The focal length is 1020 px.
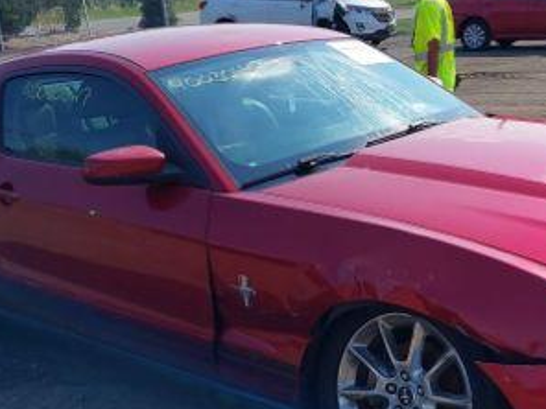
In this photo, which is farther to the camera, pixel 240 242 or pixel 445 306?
pixel 240 242

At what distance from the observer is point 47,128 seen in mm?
4912

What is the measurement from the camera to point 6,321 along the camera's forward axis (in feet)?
17.4

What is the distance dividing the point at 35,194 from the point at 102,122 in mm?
495

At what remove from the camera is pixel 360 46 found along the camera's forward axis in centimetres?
525

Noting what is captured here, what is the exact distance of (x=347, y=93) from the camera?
185 inches

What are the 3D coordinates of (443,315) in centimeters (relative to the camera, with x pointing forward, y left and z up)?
(320, -54, -35)

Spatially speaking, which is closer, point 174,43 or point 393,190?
point 393,190

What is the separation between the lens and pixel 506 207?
3.49 m

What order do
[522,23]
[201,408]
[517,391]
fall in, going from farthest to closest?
[522,23] → [201,408] → [517,391]

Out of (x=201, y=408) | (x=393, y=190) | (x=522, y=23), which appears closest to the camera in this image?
(x=393, y=190)

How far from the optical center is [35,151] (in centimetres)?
492

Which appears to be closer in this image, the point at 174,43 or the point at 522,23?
the point at 174,43

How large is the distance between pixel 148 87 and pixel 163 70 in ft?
0.49

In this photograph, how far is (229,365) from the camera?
3997 millimetres

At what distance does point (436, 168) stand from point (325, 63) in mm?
1160

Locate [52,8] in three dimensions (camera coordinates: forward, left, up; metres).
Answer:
(30.35, 6.33, 5.68)

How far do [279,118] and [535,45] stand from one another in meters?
17.3

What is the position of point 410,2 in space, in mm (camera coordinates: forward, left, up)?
(39373, -5325, 7824)

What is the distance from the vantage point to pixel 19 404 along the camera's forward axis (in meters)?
4.91

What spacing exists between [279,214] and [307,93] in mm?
1017

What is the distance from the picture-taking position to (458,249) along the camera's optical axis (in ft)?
10.6

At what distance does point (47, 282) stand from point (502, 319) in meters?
2.49
